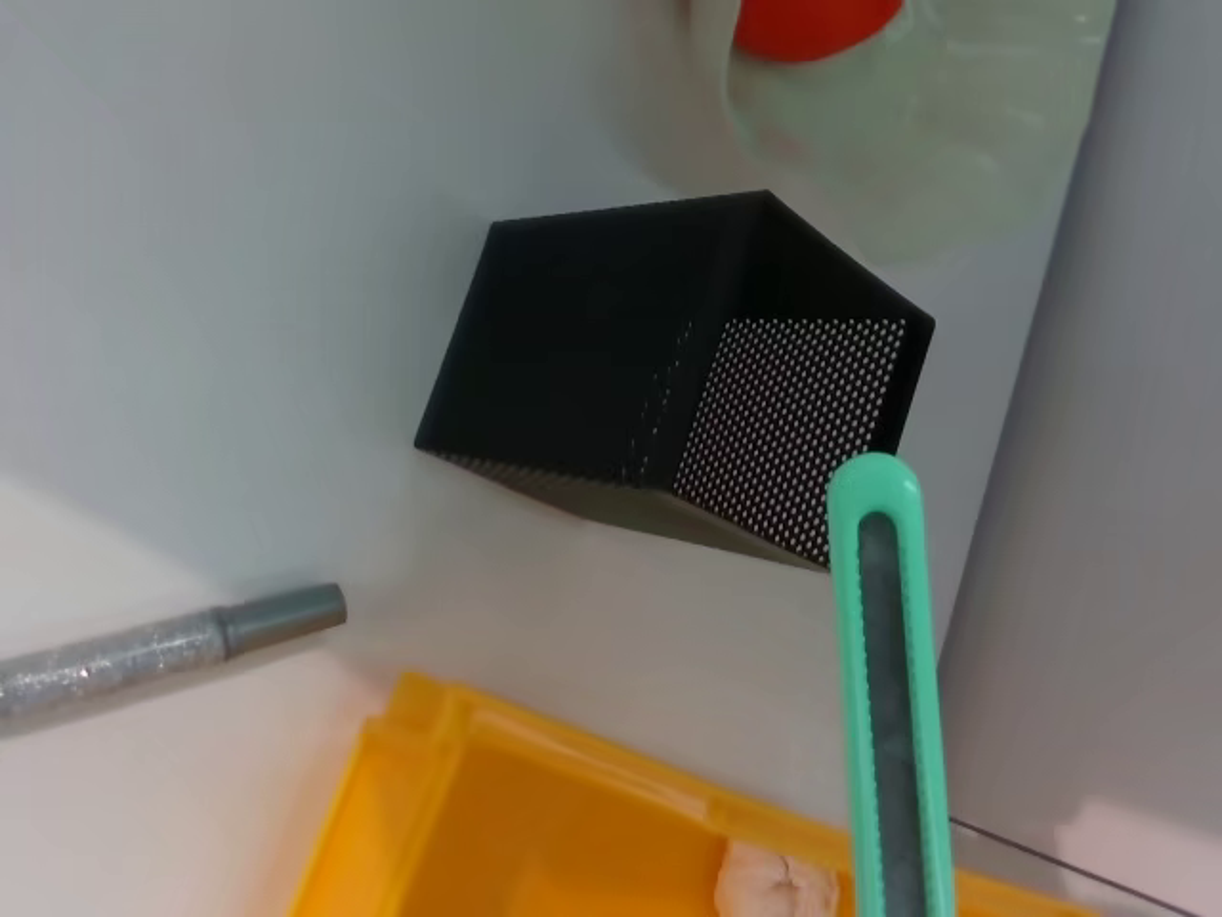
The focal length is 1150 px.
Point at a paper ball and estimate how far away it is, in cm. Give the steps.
Pixel: (774, 885)
Opposite edges: (716, 878), (837, 878)
Size in pixels = 837 − 716 = 121 px
Physical size ≈ 4.1 cm
Depth = focal length × physical size / size in pixels = 1150 × 4.1 / 121 = 39.0 cm
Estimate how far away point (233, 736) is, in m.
0.301
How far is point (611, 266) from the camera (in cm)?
28.5
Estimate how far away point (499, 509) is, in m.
0.348
